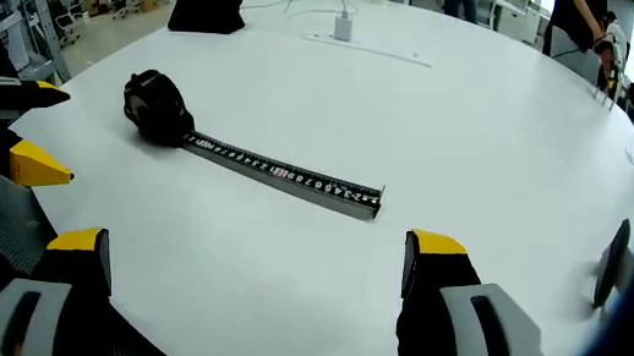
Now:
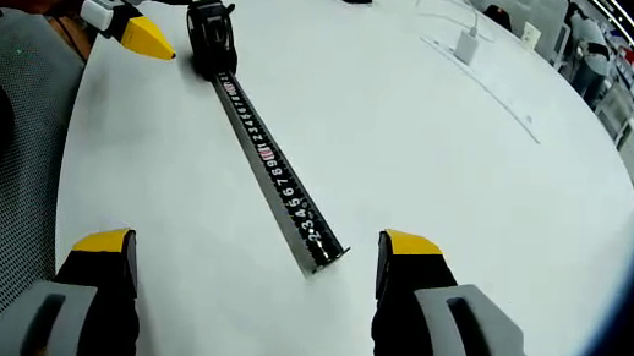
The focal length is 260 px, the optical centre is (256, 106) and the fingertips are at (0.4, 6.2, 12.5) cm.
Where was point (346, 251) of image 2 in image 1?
[382, 190]
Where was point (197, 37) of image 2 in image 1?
[151, 111]
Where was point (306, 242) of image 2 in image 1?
[357, 202]
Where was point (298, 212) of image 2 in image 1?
[335, 191]
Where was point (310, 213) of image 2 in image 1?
[343, 187]
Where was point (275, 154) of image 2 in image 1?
[287, 169]
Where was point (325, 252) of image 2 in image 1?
[372, 200]
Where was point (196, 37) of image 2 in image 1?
[149, 112]
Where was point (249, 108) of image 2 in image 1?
[235, 150]
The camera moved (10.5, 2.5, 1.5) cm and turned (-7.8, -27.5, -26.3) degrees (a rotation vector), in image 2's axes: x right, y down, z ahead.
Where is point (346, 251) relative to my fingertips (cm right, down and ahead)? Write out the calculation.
Same point in image 1: (382, 190)
Lens distortion: significant, but it mostly cancels in the depth
Corrected for the turn = (382, 190) rotated by (7.8, 27.5, 26.3) degrees = (507, 274)
Disparity in x = 507 - 346 = 161 px
Pixels from centre = 507 - 256 = 251 px
Depth = (focal length * move right - pixels from centre * move ahead) / disparity = (260 * 10.5 - 251 * 1.5) / 161 = (2730 - 376.5) / 161 = 2353.5 / 161 = 14.6 cm
Right of the camera ~ 6.0 cm
Down from the camera ~ 9.6 cm
From the fingertips = (right, down, depth) - fingertips = (6.0, 9.6, 14.6) - (0.4, 6.2, 12.5) = (5.6, 3.4, 2.1) cm
If I closed now, would that point be between the fingertips? no
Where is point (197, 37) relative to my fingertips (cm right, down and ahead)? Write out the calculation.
Same point in image 1: (151, 111)
Lens distortion: small
Corrected for the turn = (151, 111) rotated by (7.8, 27.5, 26.3) degrees = (293, 60)
Disparity in x = 293 - 197 = 96 px
Pixels from centre = 293 - 256 = 37 px
Depth = (focal length * move right - pixels from centre * move ahead) / disparity = (260 * 10.5 - 37 * 1.5) / 96 = (2730 - 55.5) / 96 = 2674.5 / 96 = 27.9 cm
Right of the camera ~ -6.6 cm
Down from the camera ~ -7.8 cm
From the fingertips = (right, down, depth) - fingertips = (-6.6, -7.8, 27.9) - (0.4, 6.2, 12.5) = (-7.0, -14.0, 15.4) cm
If I closed now, would that point be between the fingertips? no
